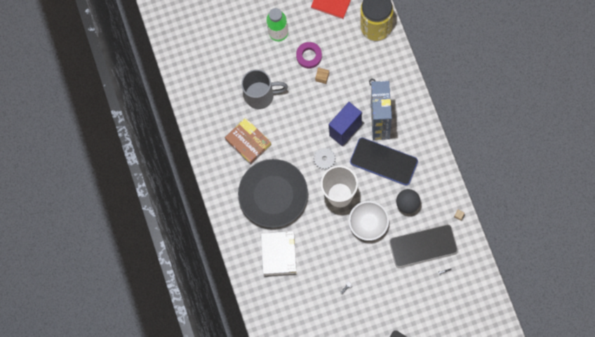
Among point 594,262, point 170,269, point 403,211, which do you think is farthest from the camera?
point 594,262

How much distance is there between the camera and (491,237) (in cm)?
349.0

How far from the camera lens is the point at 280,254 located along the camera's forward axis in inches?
110.21

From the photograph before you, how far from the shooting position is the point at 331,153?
287.0cm

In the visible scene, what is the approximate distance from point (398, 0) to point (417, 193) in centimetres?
103.2

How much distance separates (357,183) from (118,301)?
1.045 metres

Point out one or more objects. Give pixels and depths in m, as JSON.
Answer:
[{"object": "cup", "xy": [339, 185], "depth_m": 2.858}]

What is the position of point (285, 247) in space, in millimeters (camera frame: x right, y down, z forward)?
(-28, 179, 2803)

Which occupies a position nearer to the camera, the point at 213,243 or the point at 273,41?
the point at 273,41

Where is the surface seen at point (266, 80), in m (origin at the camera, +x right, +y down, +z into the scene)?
(-0.071, -0.206, 2.887)

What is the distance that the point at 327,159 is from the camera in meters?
2.866

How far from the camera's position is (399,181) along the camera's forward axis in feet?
9.348

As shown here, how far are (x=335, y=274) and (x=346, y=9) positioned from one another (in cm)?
63.9

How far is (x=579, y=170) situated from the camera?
3526mm

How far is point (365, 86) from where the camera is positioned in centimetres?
291.8

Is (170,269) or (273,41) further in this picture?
(273,41)

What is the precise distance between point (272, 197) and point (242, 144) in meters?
0.143

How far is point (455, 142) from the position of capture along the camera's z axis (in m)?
3.564
